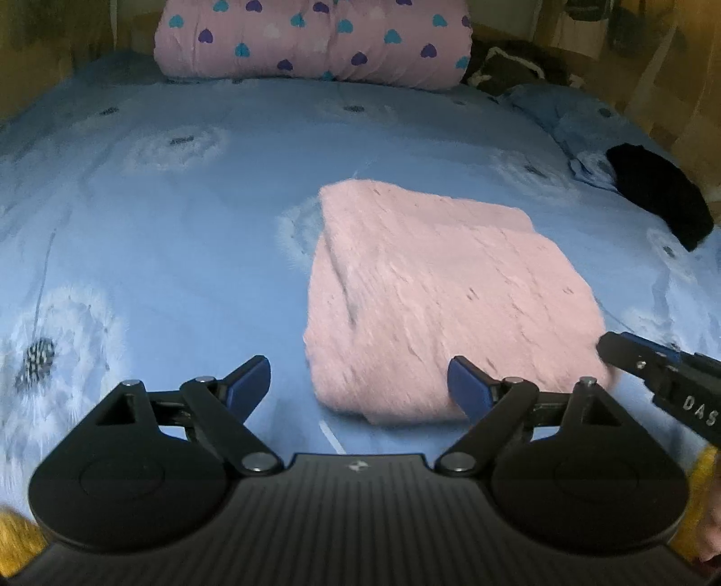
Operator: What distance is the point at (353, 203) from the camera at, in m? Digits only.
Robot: 0.277
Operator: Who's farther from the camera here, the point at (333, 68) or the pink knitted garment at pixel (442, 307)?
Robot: point at (333, 68)
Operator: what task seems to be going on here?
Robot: folding laundry on a bed
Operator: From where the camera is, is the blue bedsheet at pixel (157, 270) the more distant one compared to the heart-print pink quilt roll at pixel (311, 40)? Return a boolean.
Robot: false
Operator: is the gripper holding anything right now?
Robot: no, its jaws are open and empty
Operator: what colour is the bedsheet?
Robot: blue with whitish flowers
